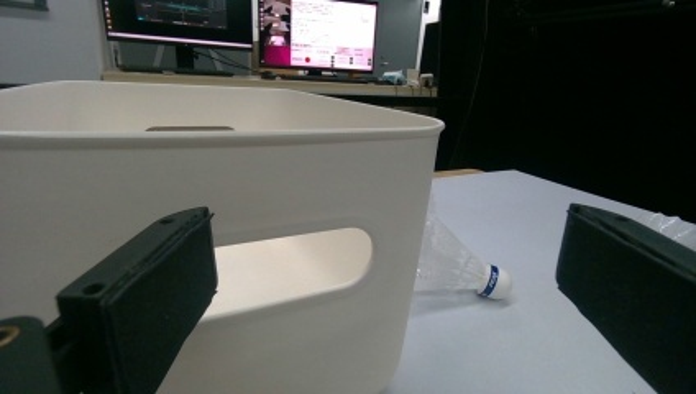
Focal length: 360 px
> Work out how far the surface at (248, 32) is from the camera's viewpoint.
Around 161.0 centimetres.
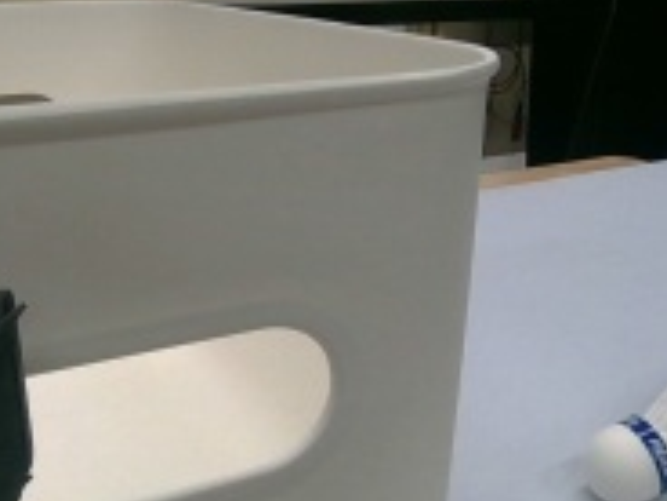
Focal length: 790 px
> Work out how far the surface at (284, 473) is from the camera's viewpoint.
Around 13.4 centimetres.
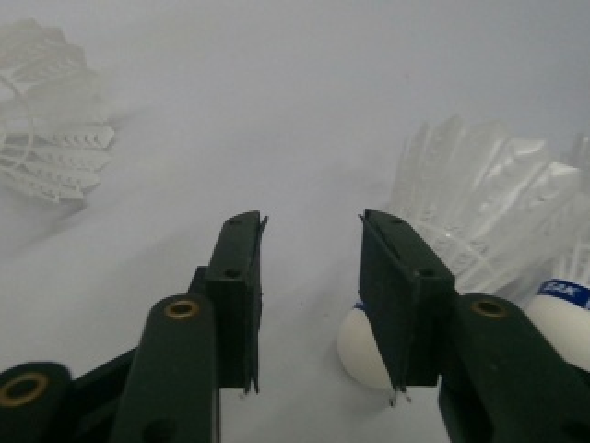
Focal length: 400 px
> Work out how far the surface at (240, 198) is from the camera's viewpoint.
Around 16.2 centimetres.
